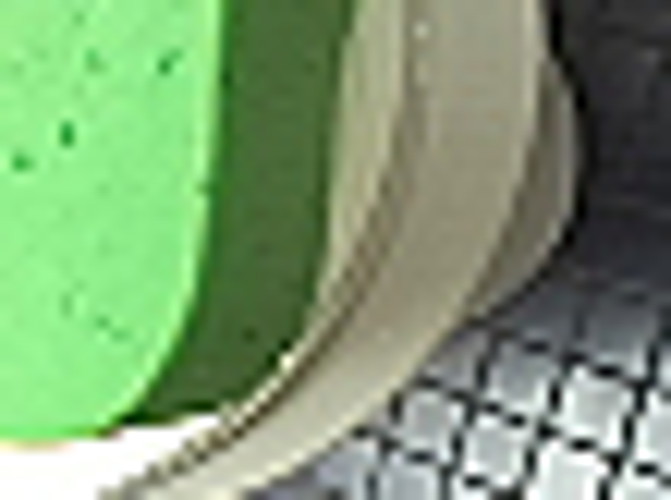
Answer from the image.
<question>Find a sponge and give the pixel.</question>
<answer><103, 54></answer>
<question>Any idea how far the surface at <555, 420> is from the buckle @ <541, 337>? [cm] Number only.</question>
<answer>not in this picture</answer>
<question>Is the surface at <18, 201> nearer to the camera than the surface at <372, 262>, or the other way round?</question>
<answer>surface at <18, 201></answer>
